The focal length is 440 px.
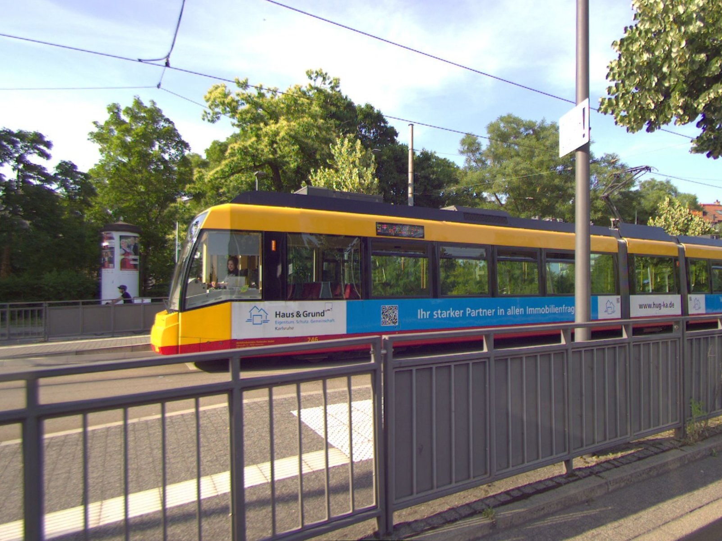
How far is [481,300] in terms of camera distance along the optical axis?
35.0 ft

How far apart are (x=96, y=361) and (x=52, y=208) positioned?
14.9 metres

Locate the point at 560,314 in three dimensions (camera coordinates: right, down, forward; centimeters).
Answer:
(549, 117, 1201)

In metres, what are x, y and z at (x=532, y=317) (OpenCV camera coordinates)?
(4.50, 1.18, 11.48)

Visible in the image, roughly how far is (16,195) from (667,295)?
85.3 ft

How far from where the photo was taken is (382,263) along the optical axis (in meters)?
12.2

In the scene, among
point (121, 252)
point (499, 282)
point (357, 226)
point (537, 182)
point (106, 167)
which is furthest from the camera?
point (537, 182)

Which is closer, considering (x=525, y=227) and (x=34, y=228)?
(x=525, y=227)

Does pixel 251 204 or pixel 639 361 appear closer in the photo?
pixel 639 361

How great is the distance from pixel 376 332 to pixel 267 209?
3254mm

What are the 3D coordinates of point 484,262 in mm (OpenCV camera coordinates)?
(3051, -192, 10814)

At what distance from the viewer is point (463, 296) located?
1037 cm

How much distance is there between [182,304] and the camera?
26.0 ft

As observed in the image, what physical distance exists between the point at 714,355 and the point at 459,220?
7.24 m

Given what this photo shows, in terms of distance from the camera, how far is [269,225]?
8.42 metres

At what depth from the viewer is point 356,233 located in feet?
30.2

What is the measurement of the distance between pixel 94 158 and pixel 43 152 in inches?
130

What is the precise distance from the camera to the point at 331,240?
11354 mm

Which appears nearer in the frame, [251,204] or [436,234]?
[251,204]

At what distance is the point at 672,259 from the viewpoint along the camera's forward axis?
48.4ft

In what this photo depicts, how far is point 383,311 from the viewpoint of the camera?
9.32 m

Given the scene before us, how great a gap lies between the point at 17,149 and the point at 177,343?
2050cm

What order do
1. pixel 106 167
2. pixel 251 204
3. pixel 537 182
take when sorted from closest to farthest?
1. pixel 251 204
2. pixel 106 167
3. pixel 537 182
